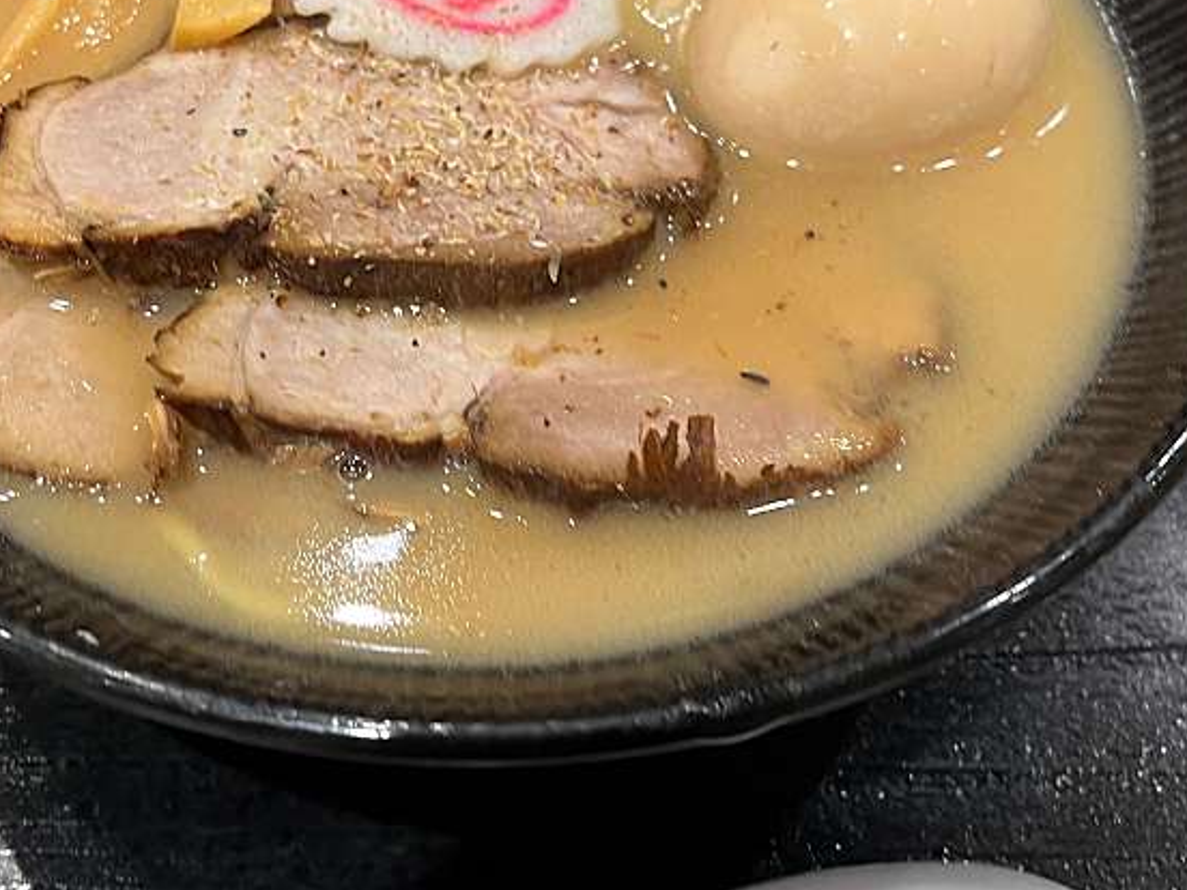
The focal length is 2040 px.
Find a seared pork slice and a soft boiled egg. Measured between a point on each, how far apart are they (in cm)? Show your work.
Seared pork slice: at (508, 398), depth ≈ 24.7 cm
Soft boiled egg: at (869, 33), depth ≈ 27.1 cm
Offset across the image ≈ 6.8 cm
Depth offset = 27.1 - 24.7 = 2.4 cm
Distance = sqrt(offset across the image^2 + depth offset^2) = sqrt(6.8^2 + 2.4^2) = 7.2 cm
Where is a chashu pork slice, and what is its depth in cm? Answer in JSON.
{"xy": [345, 173], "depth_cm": 26.3}
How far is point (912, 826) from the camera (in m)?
0.254
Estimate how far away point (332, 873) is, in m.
0.252
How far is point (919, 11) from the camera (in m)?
0.272
